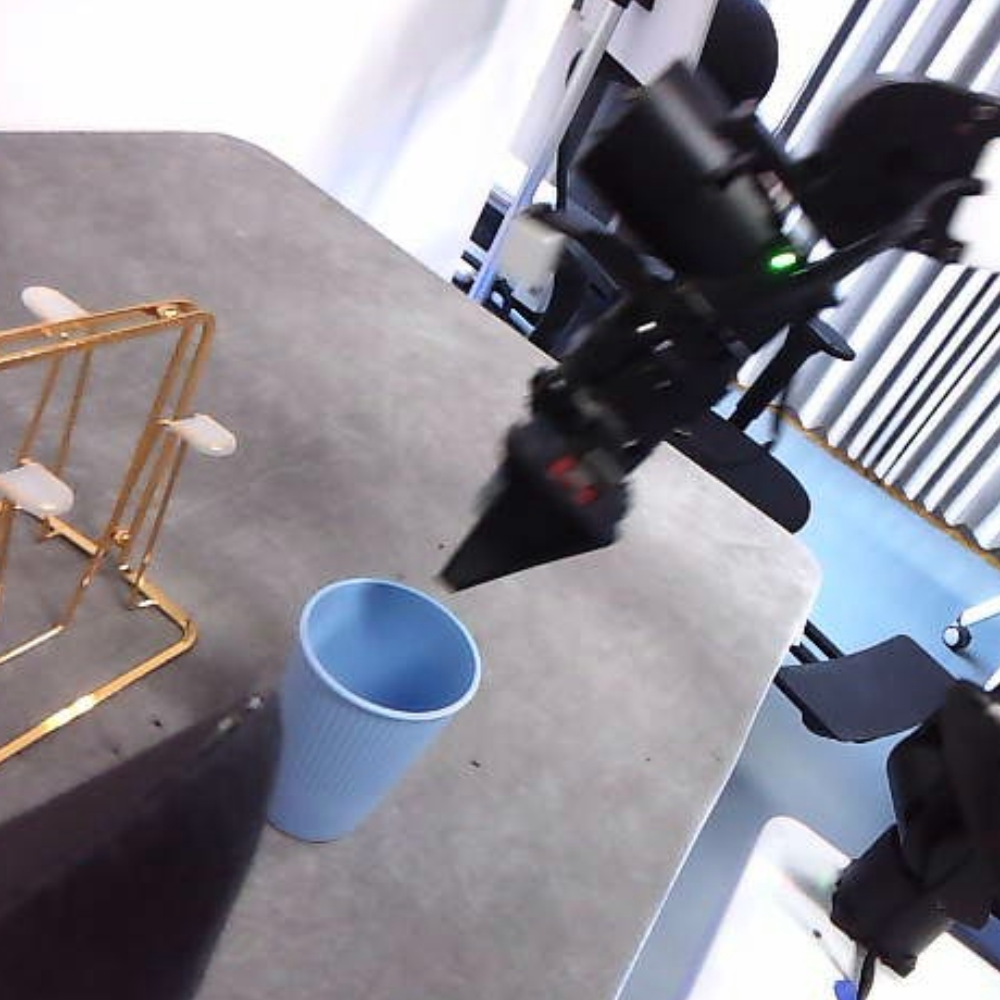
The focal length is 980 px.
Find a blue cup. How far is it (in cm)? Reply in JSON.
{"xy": [383, 668], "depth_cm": 47.9}
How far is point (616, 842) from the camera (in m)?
0.561
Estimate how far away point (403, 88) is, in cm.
127.1
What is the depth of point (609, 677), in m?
0.672
